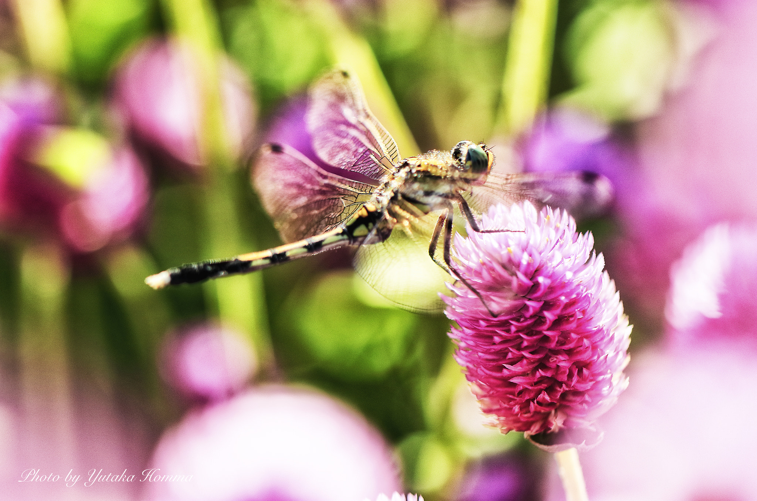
Estimate the distance between the camera and the dragonfly seen at (x=380, y=198). Report lengths in metres. Approx. 0.120 metres.
Estimate the distance between the camera and the pink globe amaranth flower seen at (x=537, y=324). Report lengths in metres. Approx. 0.092 metres.
Estimate the distance between the camera and pixel (x=64, y=376). Report lengths in metres. Approx. 0.160 metres.
Estimate the distance between the camera and pixel (x=323, y=349). Report lengths in metres. Approx. 0.153 metres.
Estimate the distance between the camera and pixel (x=528, y=249). Report lengths in metres. Approx. 0.093 metres.
Estimate the distance between the camera and pixel (x=305, y=61). Report lengths in metres. Approx. 0.168 metres.
Between the dragonfly seen at (x=380, y=198) and pixel (x=64, y=376), how far is it, in metres? Approx. 0.083 metres.
